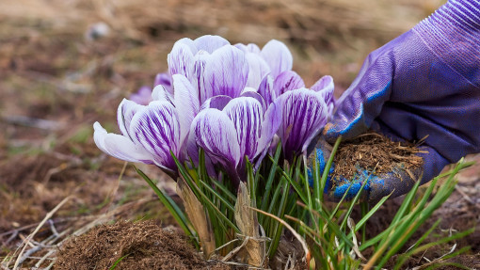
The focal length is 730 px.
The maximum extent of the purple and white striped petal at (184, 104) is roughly 1.6 inches.
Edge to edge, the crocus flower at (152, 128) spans 2.3 inches.
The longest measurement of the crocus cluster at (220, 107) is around 5.7 inches.
